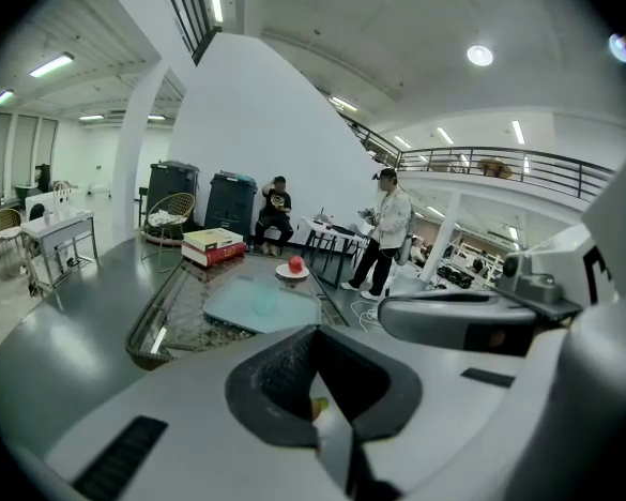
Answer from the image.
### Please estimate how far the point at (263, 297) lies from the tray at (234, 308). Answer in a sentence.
The distance is about 0.09 meters.

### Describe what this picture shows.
A wide-angle view from a robot's gripper shows a glass-topped table with books and a red object on a plate, with one person sitting and another standing behind it in a large white-walled room.

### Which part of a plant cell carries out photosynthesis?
The chloroplast carries out photosynthesis.

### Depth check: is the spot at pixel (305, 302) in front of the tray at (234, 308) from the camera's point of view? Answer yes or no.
No

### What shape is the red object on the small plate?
It is roughly round.

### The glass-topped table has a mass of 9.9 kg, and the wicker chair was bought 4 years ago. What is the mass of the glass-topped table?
The glass-topped table has a mass of 9.9 kg.

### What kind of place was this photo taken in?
It was taken indoors, in a large open room with white walls and an upper level with railings.

